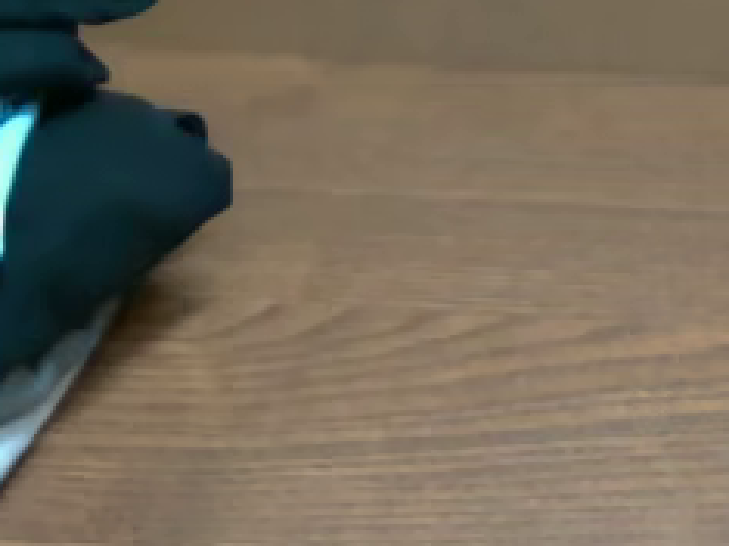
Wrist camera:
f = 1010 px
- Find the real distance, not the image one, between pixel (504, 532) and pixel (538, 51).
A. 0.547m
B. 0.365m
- B
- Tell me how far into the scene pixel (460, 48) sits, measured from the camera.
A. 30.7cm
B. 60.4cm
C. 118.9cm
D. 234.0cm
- B
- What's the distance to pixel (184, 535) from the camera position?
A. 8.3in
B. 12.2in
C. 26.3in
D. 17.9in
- B
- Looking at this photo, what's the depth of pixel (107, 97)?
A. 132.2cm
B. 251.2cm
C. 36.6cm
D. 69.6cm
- C
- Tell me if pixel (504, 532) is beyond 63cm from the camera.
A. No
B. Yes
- A
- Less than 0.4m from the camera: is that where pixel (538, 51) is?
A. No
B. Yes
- A
